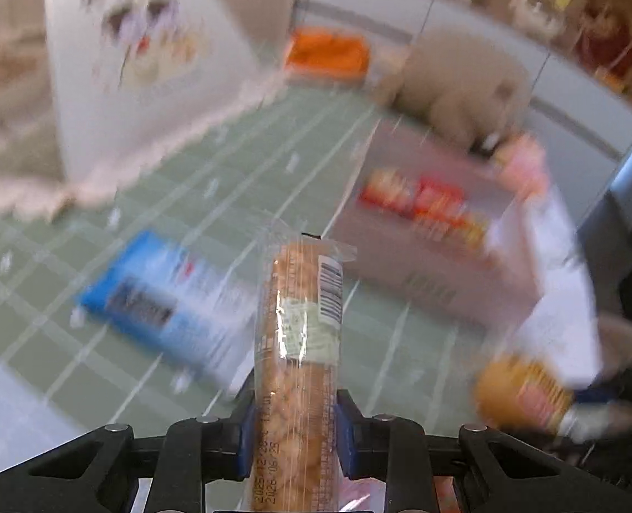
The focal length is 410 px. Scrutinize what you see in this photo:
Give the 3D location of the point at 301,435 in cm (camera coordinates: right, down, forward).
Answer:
(-0.4, 5.3, 11.5)

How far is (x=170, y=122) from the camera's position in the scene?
0.47 m

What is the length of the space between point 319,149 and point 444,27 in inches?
37.59

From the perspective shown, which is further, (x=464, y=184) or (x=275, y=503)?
(x=464, y=184)

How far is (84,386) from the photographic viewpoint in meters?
0.25

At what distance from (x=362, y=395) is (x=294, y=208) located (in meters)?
0.21

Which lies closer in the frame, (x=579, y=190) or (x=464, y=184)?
(x=464, y=184)

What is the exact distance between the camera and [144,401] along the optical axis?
0.841ft

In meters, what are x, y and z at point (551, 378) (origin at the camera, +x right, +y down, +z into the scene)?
(0.157, 0.076, 0.234)

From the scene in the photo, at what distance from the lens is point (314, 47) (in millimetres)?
673

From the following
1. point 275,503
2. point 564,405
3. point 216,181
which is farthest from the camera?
point 216,181

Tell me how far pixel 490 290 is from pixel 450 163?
0.21 meters

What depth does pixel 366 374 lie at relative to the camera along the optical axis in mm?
318

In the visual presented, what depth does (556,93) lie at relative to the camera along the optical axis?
118.7 centimetres

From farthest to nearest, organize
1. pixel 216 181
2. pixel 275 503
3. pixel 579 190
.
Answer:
pixel 579 190, pixel 216 181, pixel 275 503

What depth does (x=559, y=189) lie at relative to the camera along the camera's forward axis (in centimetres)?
136.9

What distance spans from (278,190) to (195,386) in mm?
247

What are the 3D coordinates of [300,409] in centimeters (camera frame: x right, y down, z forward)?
(-0.4, 4.6, 11.9)

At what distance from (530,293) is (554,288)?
0.17m

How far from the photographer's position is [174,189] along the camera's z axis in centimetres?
41.6

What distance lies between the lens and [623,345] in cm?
93.1

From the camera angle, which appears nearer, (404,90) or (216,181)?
(216,181)

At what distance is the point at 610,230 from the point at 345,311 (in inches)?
122.66
